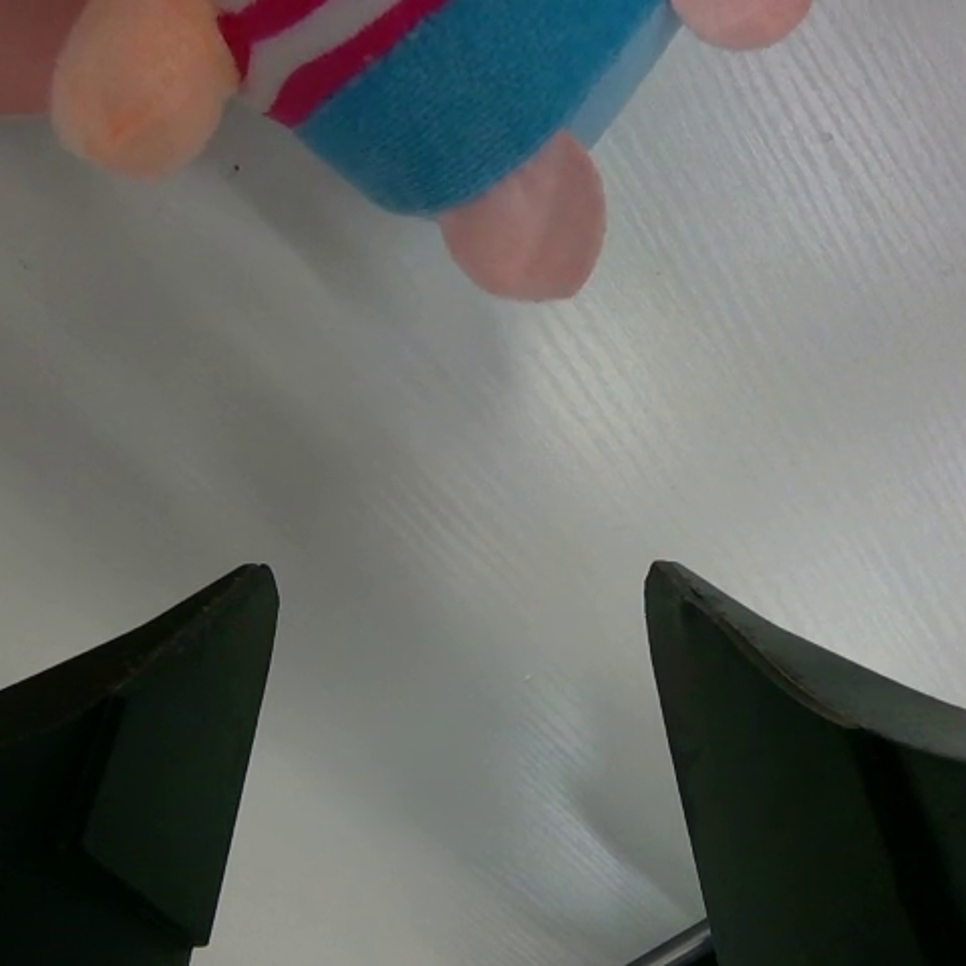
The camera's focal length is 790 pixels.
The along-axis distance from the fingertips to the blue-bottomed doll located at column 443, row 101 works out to 29mm.
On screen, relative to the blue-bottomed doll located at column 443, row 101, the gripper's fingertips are lower.
